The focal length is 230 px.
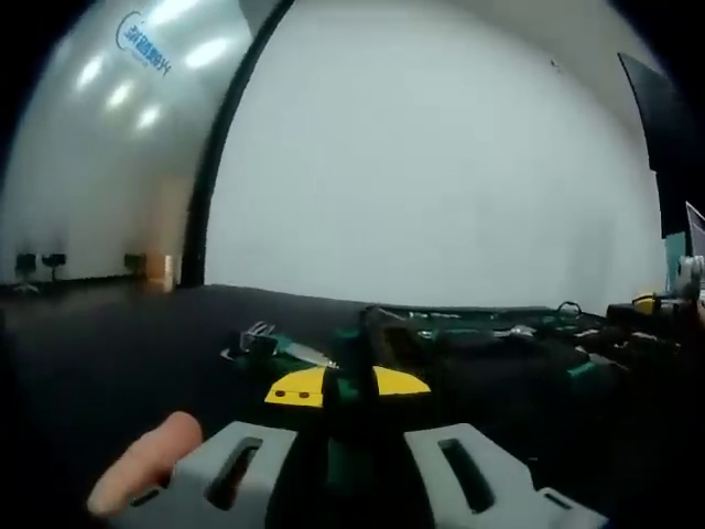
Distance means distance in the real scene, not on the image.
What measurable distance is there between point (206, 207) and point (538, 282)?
1162 millimetres

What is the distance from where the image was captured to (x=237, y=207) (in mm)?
616

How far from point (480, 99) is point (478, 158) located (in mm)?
291

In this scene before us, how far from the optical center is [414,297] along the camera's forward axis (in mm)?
649

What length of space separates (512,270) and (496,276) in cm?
7.8

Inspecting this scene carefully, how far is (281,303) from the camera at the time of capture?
0.46 metres

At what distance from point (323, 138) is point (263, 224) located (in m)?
0.31

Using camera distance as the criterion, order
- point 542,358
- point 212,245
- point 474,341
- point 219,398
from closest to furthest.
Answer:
1. point 219,398
2. point 542,358
3. point 474,341
4. point 212,245

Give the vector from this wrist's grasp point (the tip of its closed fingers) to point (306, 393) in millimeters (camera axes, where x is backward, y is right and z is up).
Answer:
(40, -18, -3)

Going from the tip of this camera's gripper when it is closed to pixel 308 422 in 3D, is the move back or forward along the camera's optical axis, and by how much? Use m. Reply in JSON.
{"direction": "back", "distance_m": 0.059}

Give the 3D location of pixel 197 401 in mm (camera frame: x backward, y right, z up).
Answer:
(-114, -112, -97)

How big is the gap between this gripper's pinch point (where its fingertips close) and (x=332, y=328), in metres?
0.22

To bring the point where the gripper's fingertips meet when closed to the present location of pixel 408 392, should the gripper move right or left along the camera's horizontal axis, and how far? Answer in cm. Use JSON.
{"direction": "right", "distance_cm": 2.4}

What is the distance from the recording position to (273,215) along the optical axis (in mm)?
623

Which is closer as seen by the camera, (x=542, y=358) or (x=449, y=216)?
(x=542, y=358)

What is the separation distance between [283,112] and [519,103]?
3.198ft

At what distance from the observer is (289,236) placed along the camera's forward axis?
0.63 m

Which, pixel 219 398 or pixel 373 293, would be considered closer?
pixel 219 398

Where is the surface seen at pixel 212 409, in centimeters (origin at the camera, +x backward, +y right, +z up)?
(-11.1, -9.7, -9.7)

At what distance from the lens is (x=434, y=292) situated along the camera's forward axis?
651mm

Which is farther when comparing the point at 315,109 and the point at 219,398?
the point at 315,109

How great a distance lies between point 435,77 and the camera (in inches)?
24.80

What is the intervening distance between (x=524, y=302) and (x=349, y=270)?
2.076 ft

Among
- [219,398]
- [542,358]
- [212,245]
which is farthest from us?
[212,245]

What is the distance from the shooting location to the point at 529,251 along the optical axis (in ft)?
2.18

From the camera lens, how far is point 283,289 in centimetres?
63.2

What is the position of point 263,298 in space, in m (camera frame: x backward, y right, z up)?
(-0.493, -0.210, -0.076)
